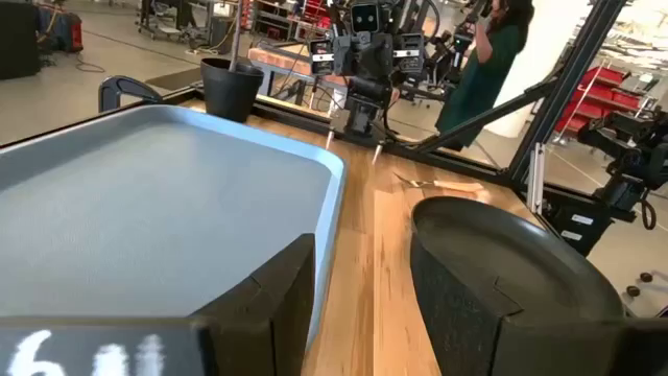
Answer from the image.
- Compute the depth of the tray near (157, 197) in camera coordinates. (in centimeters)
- About 38.7 cm.
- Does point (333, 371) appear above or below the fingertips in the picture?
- Below.
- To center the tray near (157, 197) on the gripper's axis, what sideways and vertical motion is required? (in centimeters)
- Left 21.7 cm, down 8.4 cm.
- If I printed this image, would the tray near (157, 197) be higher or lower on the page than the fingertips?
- Higher.
